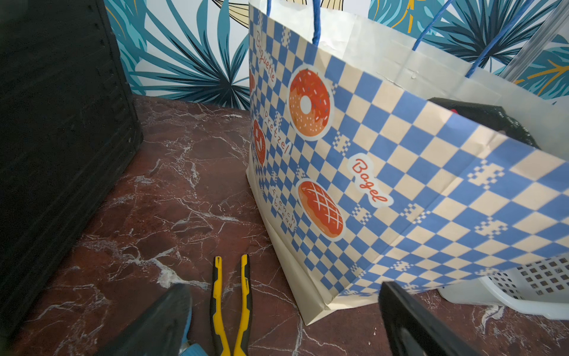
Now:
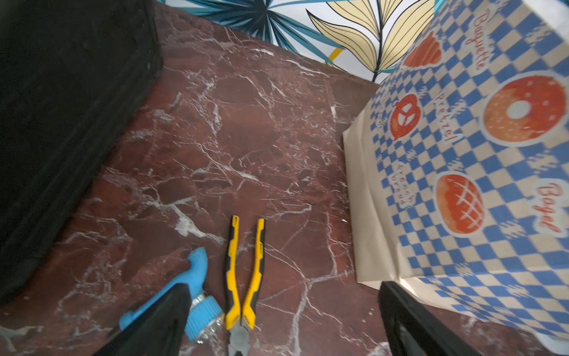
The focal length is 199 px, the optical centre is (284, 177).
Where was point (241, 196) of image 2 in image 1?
[223, 238]
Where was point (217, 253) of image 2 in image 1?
[202, 299]
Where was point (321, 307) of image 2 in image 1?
[321, 337]
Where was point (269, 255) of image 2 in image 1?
[257, 291]
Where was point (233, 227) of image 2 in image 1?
[216, 269]
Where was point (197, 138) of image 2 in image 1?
[177, 193]
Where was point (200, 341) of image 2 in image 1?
out of view
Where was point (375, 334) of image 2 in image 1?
[383, 355]
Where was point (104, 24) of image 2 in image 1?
[89, 110]
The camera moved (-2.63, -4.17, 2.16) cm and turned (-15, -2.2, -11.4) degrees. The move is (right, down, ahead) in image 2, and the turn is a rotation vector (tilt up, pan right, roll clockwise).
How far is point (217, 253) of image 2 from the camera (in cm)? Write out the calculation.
Same point in image 1: (202, 299)
Lens distortion: small, but non-square pixels can throw off triangulation
Estimated depth ≈ 26.6 cm
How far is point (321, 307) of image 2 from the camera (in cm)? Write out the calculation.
Same point in image 1: (321, 337)
Lens distortion: small, but non-square pixels can throw off triangulation
Estimated depth ≈ 27.7 cm
